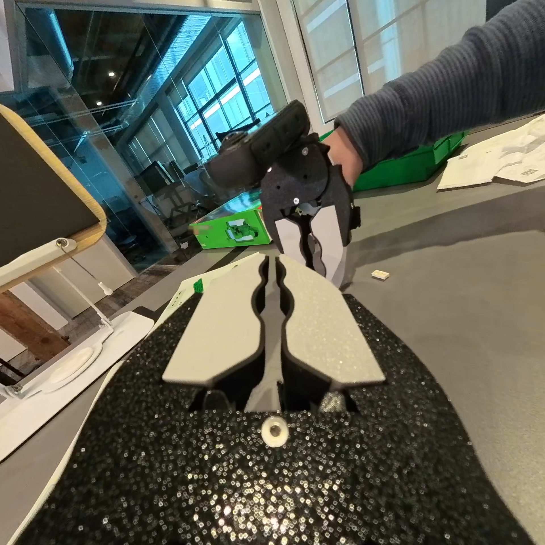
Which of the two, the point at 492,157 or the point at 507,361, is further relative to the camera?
the point at 492,157

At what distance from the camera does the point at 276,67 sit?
3586 millimetres

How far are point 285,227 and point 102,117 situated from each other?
227.86 inches

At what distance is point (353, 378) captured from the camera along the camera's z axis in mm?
64

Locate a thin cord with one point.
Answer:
(85,271)

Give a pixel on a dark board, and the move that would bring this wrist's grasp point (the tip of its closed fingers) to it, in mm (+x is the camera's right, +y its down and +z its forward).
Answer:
[35, 182], offset (-331, -116, 175)

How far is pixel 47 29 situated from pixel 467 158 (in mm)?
3946

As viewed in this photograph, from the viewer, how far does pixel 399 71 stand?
309.0 centimetres

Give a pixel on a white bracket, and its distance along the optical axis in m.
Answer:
(32, 262), 0.291 m

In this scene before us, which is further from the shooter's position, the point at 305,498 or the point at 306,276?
the point at 306,276

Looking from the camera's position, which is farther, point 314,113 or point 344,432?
point 314,113

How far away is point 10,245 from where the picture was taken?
291 mm

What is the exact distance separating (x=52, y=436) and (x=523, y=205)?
0.58 metres

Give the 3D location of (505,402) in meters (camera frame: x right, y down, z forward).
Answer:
(0.127, 0.071, 0.125)

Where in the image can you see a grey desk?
(442,324)

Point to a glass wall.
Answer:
(118, 118)

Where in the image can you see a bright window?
(333, 59)

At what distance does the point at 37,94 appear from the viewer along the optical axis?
109.26 inches

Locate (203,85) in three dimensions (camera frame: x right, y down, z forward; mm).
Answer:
(-1407, -3848, 4693)

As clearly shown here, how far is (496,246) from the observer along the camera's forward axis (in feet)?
0.72

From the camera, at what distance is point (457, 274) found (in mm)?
211

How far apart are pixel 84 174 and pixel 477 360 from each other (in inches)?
184.47

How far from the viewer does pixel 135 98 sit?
447.7 cm
